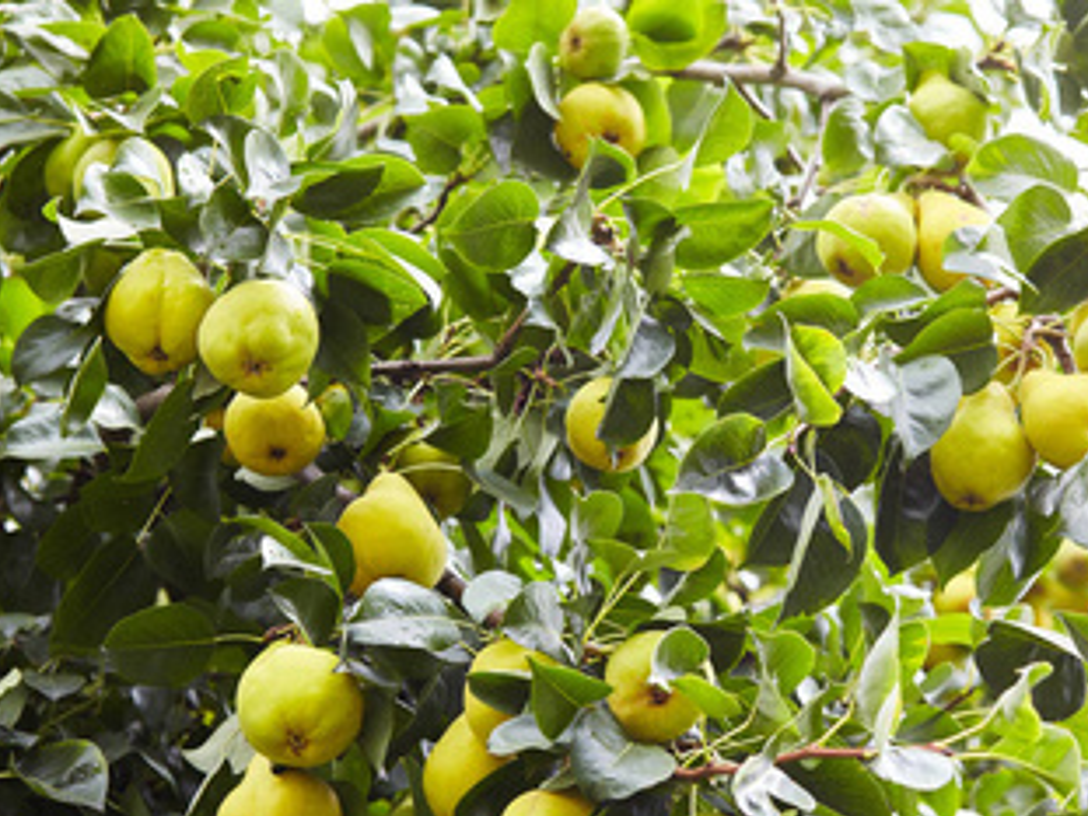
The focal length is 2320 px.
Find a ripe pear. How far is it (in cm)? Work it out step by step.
Pixel: (299, 705)
Edge pixels: (250, 663), (348, 744)
Size in pixels = √((348 − 250)² + (744 − 663)²) = 127 px
Real size ≈ 6.7 cm
Depth = focal length × real size / size in pixels = 2320 × 6.7 / 127 = 122.4 cm
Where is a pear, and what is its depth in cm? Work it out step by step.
Pixel: (981, 453)
Edge pixels: (967, 509), (998, 383)
Size in pixels = √((998 − 967)² + (509 − 383)²) = 130 px
Real size ≈ 7.2 cm
Depth = focal length × real size / size in pixels = 2320 × 7.2 / 130 = 128.5 cm
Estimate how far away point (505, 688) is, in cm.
122.4
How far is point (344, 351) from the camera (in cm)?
134.7
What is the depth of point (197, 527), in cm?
143.7
